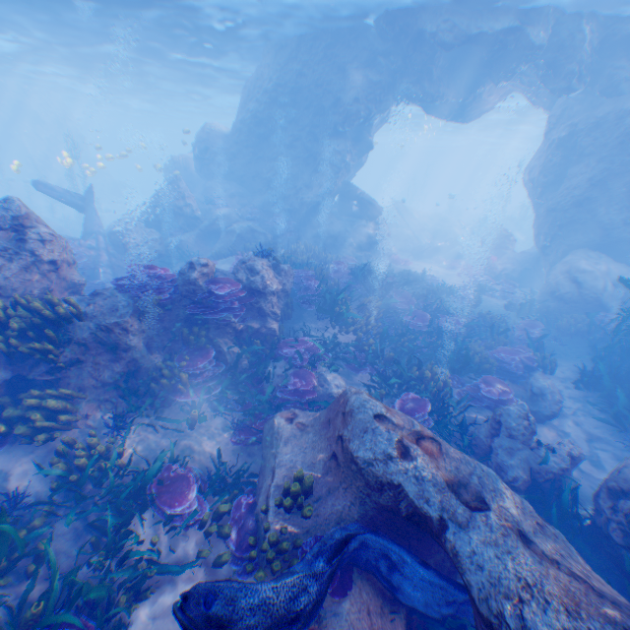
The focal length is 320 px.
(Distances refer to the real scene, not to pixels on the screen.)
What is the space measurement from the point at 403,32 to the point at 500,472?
59.7ft

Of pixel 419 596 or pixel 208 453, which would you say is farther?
pixel 208 453

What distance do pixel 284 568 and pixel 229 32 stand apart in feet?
79.0

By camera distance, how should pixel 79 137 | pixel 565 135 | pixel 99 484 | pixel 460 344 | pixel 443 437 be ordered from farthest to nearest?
pixel 79 137, pixel 565 135, pixel 460 344, pixel 443 437, pixel 99 484

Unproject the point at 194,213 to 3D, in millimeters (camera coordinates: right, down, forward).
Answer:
(-7549, -6378, 19719)

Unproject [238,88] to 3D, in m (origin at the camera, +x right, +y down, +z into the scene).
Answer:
(-7.24, -21.53, 29.89)

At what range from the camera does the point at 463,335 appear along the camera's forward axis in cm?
1221

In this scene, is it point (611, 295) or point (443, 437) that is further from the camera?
point (611, 295)

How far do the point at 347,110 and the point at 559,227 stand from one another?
12.7 meters

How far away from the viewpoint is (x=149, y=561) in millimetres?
5070

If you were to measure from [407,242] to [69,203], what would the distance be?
85.8ft

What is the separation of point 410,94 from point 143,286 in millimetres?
17148

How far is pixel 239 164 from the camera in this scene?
22.0 metres

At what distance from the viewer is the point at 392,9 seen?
14.1 metres

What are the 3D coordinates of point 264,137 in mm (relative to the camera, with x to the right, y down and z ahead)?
(-3329, -11669, 20688)

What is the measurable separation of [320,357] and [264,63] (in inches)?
745

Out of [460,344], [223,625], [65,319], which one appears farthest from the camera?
[460,344]

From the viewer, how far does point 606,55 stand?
1398cm

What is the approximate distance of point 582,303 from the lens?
14.2 m

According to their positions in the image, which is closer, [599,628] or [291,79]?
[599,628]

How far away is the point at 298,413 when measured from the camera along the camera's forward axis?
705 cm

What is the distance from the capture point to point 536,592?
134 inches

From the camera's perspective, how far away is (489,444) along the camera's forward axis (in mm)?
7180
